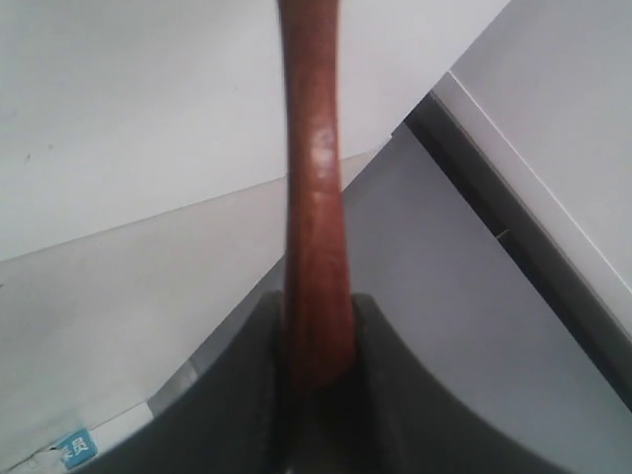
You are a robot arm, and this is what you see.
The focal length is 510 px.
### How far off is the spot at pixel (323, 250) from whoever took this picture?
From the viewpoint of this photo, the spot at pixel (323, 250) is 9.7 centimeters away.

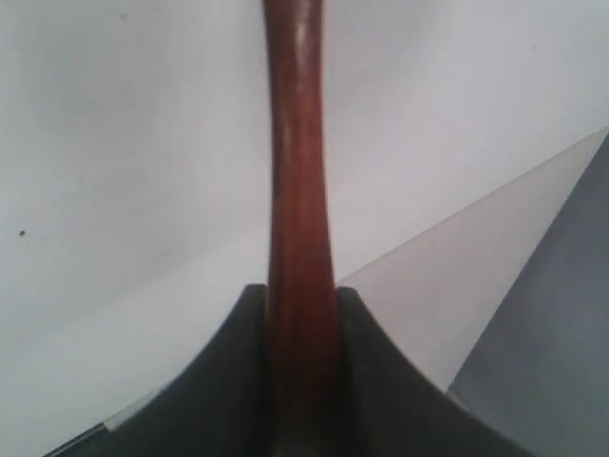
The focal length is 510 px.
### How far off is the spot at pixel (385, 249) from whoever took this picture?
From the viewpoint of this photo, the spot at pixel (385, 249) is 50.6 centimeters away.

